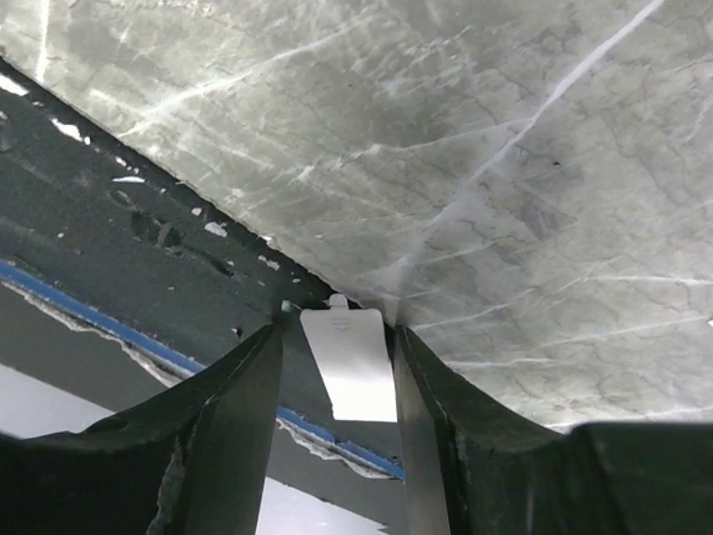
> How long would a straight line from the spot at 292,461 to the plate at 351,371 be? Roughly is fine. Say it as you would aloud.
Eight centimetres
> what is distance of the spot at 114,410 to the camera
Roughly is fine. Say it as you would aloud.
Twenty centimetres
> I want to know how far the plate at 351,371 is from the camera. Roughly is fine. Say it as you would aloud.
Sixteen centimetres
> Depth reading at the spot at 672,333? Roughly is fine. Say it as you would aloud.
Fourteen centimetres
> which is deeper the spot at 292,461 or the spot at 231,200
The spot at 292,461
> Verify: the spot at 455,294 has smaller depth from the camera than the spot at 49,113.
Nope
